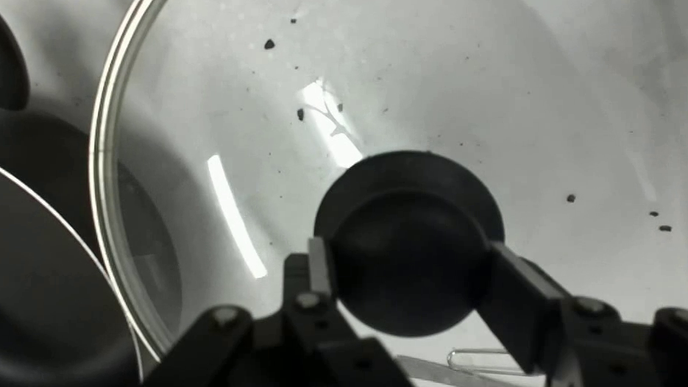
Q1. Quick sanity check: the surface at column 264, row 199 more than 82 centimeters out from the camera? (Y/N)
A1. N

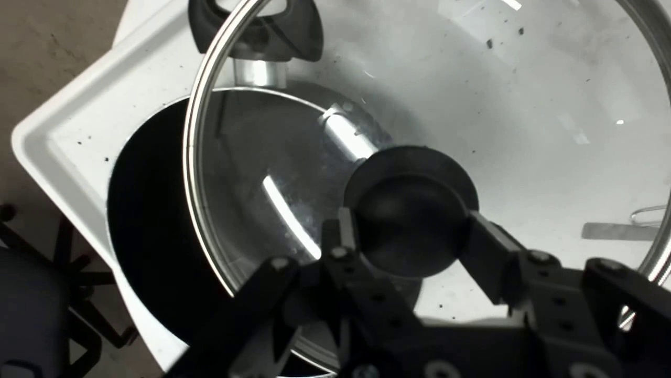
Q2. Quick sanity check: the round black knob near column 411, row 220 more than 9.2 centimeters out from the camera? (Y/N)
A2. Y

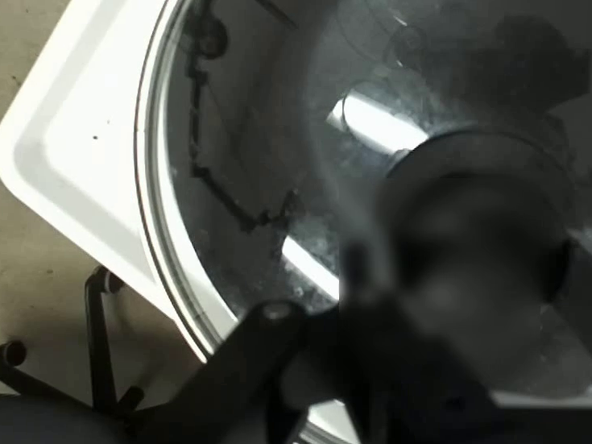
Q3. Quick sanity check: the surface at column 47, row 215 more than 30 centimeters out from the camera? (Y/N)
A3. Y

